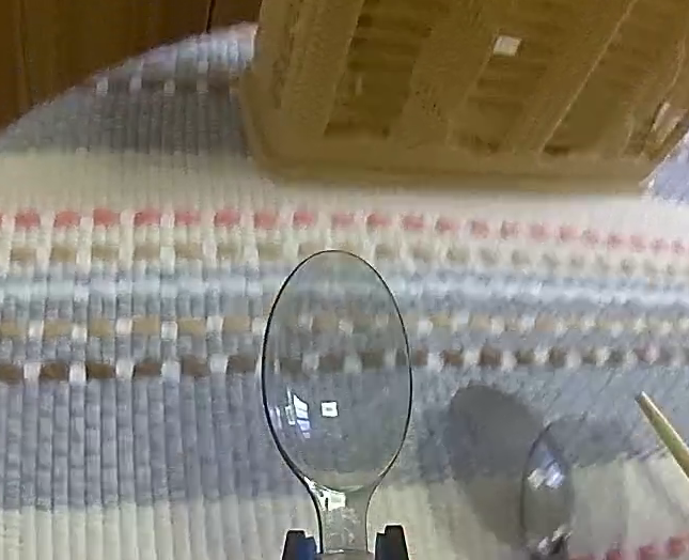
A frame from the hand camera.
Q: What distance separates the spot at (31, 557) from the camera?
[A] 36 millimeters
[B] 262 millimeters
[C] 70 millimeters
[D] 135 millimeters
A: D
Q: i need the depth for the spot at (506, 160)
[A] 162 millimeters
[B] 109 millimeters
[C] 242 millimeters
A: C
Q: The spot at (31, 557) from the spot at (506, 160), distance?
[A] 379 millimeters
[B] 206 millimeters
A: B
